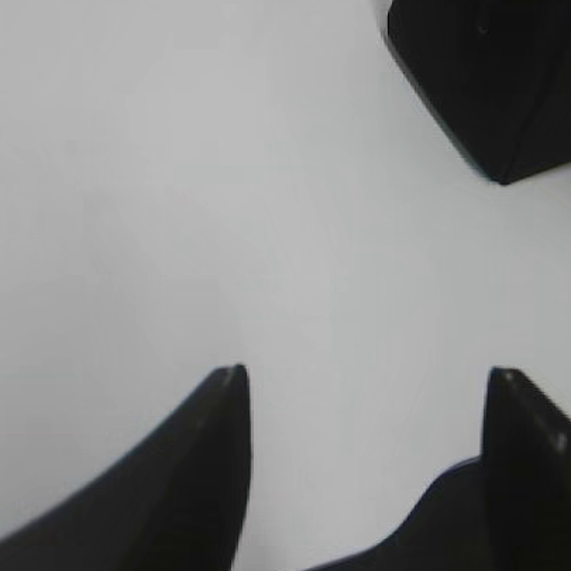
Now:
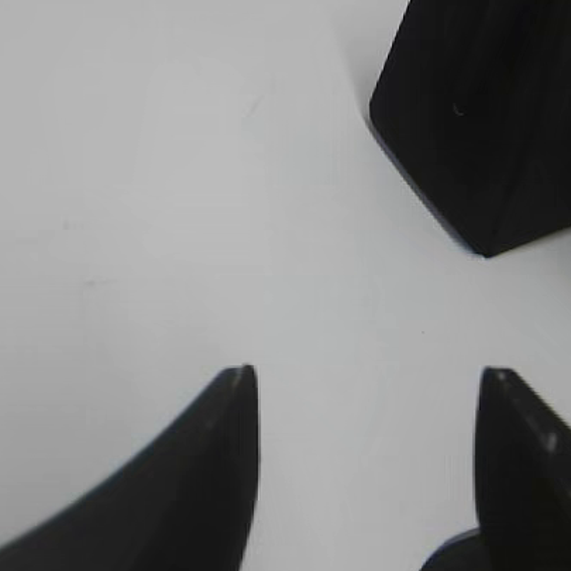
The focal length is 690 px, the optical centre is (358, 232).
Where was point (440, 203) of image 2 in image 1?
[457, 127]
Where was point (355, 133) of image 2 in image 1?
[372, 49]
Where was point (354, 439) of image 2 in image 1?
[361, 366]
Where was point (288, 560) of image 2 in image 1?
[294, 480]
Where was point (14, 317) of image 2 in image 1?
[23, 236]
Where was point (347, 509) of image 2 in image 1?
[353, 434]
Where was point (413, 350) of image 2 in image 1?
[424, 279]
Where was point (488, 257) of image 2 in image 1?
[504, 185]
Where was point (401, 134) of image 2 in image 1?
[419, 52]
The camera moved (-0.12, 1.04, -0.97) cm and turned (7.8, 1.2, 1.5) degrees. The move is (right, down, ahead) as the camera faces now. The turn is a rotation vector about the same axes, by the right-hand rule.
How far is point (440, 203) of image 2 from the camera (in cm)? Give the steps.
Same point in image 1: (457, 127)
Lens distortion: small
With the camera's turn undone = (457, 127) rotated by (-7.8, -1.2, -1.5) degrees = (440, 220)
Shift in y = 220 - 203 = 17 px
Pixels from centre = 220 - 232 = -12 px
Depth = (focal length × move down - pixels from centre × move ahead) / shift = (690 × 1.04 - (-12) × (-0.97)) / 17 = (717.6 - 11.64) / 17 = 705.96 / 17 = 41.5 cm
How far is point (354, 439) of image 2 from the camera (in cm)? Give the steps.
Same point in image 1: (361, 366)
Lens distortion: small
With the camera's turn undone = (361, 366) rotated by (-7.8, -1.2, -1.5) degrees = (351, 467)
Shift in y = 467 - 439 = 28 px
Pixels from centre = 467 - 232 = 235 px
Depth = (focal length × move down - pixels from centre × move ahead) / shift = (690 × 1.04 - 235 × (-0.97)) / 28 = (717.6 - (-227.95)) / 28 = 945.55 / 28 = 33.8 cm
